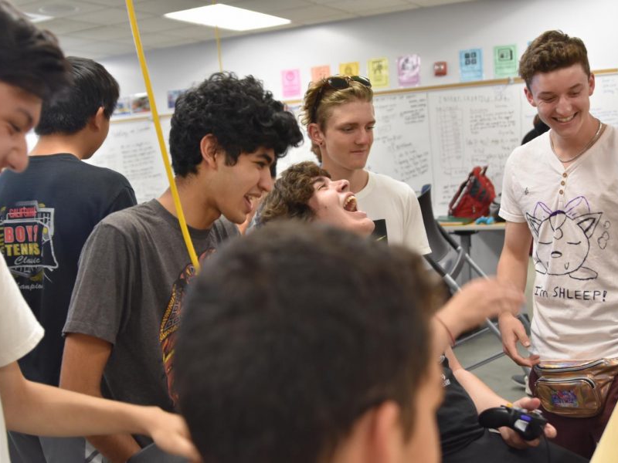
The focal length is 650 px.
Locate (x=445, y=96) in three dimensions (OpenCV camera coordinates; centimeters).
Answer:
(124, -123, 588)

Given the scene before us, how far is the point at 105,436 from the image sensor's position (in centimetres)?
140

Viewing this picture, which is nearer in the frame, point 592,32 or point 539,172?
point 539,172

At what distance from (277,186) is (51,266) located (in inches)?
26.7

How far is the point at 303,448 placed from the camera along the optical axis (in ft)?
1.62

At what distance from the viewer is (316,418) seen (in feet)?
1.60

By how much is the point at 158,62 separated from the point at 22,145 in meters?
6.59

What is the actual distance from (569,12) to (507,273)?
391 centimetres

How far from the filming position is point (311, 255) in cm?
51

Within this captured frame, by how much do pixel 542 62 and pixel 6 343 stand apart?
62.6 inches

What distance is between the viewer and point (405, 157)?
614 cm

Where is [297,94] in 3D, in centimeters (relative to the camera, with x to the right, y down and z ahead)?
(-12, -139, 656)

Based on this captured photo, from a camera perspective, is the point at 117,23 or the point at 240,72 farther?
the point at 240,72

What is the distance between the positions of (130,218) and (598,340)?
1.36 meters

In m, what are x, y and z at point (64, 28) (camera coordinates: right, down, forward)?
(-2.17, -1.81, 5.72)

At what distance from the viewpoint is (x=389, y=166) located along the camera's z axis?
6.21m

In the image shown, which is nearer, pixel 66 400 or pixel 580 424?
pixel 66 400

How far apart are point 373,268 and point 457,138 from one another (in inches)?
219

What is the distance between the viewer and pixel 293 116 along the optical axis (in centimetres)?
151

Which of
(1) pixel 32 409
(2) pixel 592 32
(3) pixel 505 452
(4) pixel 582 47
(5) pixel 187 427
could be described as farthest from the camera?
(2) pixel 592 32

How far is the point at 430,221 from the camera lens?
4.14 m

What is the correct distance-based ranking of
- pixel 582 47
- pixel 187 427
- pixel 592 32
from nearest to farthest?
pixel 187 427, pixel 582 47, pixel 592 32

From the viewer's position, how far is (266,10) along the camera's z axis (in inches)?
218
